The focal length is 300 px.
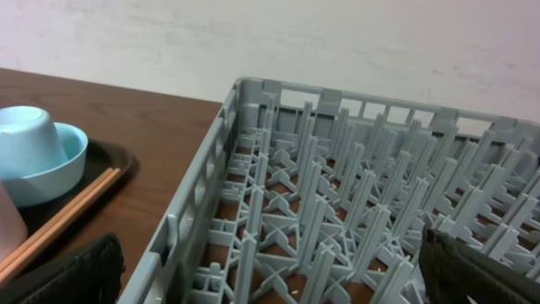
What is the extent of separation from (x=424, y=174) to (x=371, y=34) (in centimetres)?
26.3

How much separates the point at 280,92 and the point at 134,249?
30.3 centimetres

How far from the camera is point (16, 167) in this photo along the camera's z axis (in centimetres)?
28.7

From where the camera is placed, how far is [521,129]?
471 millimetres

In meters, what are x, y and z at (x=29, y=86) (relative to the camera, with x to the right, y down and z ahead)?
(-0.463, -0.126, 0.565)

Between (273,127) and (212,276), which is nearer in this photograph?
(212,276)

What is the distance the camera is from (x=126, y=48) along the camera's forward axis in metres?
0.582

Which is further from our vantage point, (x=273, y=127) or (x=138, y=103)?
(x=138, y=103)

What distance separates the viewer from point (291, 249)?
0.970 feet

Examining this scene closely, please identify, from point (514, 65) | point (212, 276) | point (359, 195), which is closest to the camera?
point (212, 276)

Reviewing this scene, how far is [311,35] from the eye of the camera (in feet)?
1.765

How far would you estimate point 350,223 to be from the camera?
326mm

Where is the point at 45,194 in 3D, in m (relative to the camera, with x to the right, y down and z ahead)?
(-0.231, 0.044, 0.305)

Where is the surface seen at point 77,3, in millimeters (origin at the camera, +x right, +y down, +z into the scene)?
(-359, -277, 547)

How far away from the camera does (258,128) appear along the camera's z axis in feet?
1.619

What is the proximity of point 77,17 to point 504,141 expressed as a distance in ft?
2.567

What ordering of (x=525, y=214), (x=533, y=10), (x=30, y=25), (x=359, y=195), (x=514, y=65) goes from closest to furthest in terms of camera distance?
(x=359, y=195), (x=525, y=214), (x=533, y=10), (x=514, y=65), (x=30, y=25)

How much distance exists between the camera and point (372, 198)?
1.271 ft

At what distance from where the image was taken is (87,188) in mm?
338

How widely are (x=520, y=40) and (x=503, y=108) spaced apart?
122mm

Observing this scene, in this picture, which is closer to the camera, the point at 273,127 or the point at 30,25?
the point at 273,127

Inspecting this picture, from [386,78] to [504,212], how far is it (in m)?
0.281

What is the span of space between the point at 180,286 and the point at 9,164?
8.37 inches
